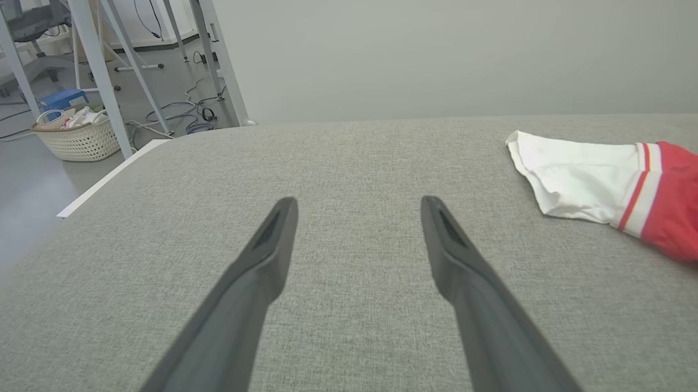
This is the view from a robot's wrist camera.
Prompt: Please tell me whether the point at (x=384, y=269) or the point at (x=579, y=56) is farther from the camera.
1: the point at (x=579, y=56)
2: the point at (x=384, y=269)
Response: 1

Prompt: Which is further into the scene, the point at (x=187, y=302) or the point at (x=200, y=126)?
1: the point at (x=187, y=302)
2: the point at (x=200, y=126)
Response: 2

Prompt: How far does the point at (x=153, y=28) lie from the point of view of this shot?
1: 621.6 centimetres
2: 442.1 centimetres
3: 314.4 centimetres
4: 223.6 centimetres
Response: 4

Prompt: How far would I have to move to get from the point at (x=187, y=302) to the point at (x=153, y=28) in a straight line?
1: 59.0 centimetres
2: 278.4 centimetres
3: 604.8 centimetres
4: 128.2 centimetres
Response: 2

